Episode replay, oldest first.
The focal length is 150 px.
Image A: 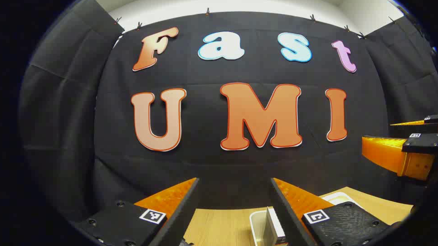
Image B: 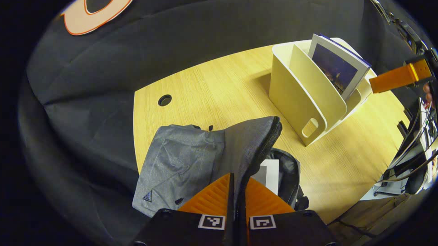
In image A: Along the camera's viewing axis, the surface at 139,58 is 672 mm out.
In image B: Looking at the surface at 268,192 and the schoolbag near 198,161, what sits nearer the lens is the surface at 268,192.
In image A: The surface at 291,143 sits 597 mm from the camera.
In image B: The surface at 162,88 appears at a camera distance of 560 mm.
